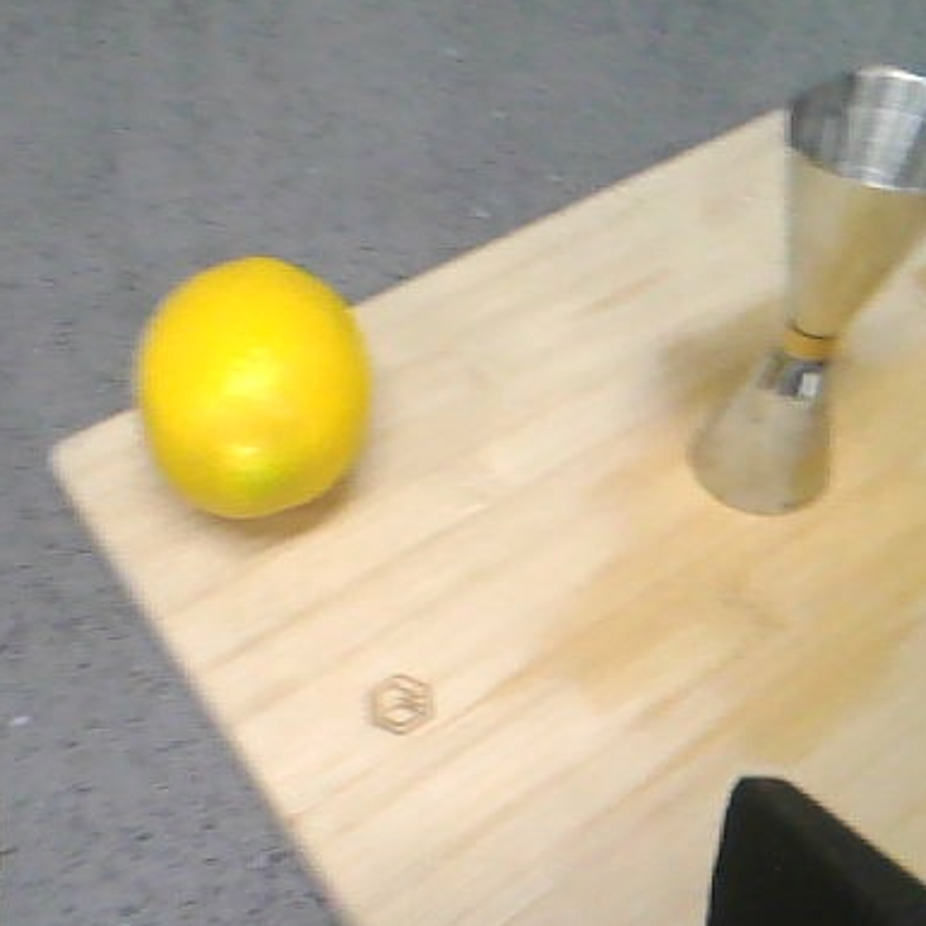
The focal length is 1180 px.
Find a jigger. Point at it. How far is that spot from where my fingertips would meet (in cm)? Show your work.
Where the fingertips would meet: at (358, 851), depth ≈ 11.6 cm
Jigger: at (886, 143), depth ≈ 28.4 cm
Ahead = object depth − fingertip depth = 28.4 − 11.6 = 16.8 cm
Right of the fingertips ≈ 12.5 cm
Down from the fingertips ≈ -12.1 cm
Total distance = √(ahead² + right² + down²) = √(16.8² + 12.5² + (-12.1)²) = 24.2 cm
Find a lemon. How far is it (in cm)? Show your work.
Location: (251, 352)
Edges: (223, 265), (284, 508)
Span in pixels = √((284 − 223)² + (508 − 265)²) = 251 px
Real span ≈ 6.9 cm
Distance = focal length × real span / span in pixels = 1180 × 6.9 / 251 = 32.4 cm
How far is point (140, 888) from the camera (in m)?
0.30
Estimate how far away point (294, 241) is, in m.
0.45
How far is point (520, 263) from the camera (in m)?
0.41
